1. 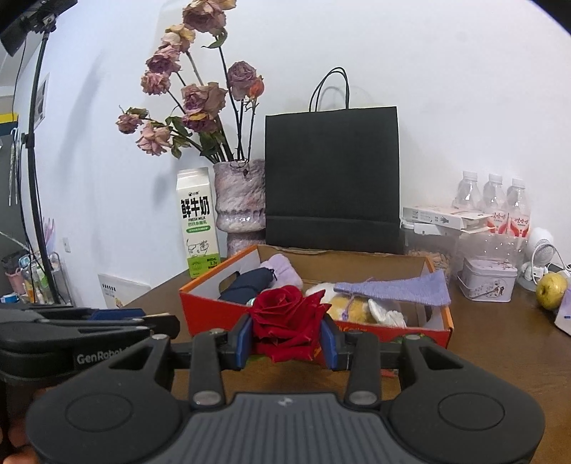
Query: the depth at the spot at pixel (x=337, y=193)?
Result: 0.454m
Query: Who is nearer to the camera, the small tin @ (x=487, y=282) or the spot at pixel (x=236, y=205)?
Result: the small tin @ (x=487, y=282)
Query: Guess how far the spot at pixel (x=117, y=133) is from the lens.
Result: 0.754m
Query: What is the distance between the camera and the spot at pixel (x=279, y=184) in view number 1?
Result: 0.490m
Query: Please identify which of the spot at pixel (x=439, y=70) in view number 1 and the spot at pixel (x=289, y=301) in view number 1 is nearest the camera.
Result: the spot at pixel (x=289, y=301) in view number 1
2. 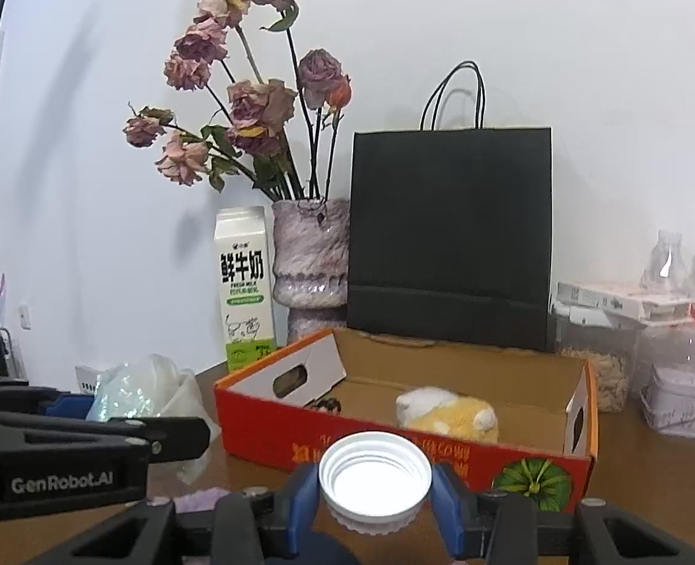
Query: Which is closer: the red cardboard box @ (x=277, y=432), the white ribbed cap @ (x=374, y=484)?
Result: the white ribbed cap
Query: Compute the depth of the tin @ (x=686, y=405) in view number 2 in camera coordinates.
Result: 0.384m
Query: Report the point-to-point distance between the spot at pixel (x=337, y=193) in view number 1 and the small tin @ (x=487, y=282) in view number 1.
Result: 0.318m
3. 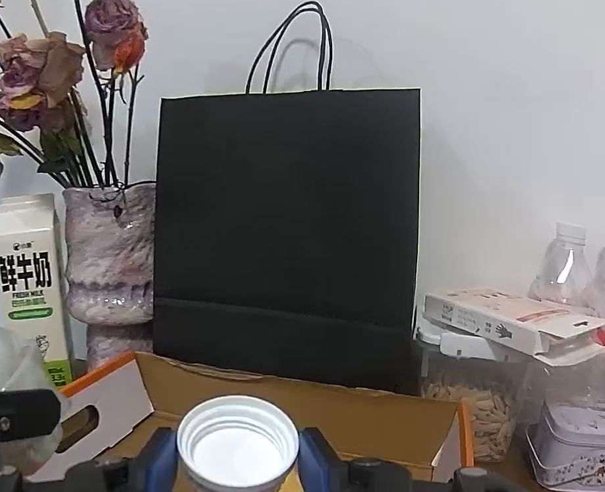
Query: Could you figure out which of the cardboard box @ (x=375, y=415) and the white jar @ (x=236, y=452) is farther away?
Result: the cardboard box
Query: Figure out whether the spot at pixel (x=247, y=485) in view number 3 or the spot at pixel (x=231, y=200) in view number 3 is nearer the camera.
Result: the spot at pixel (x=247, y=485) in view number 3
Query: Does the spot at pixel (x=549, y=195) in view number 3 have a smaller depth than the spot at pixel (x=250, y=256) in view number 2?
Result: yes
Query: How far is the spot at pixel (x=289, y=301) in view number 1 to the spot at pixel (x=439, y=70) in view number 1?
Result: 0.581m
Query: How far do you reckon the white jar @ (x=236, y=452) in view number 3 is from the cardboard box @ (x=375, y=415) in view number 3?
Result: 0.296m
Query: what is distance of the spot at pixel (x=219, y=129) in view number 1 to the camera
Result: 0.446m
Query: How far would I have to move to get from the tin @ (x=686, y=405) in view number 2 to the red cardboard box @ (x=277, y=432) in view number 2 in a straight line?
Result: 0.434m
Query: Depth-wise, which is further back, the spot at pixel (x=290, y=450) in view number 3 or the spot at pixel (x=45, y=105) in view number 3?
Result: the spot at pixel (x=45, y=105) in view number 3
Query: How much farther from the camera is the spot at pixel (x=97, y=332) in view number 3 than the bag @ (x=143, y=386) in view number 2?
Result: 0.321m
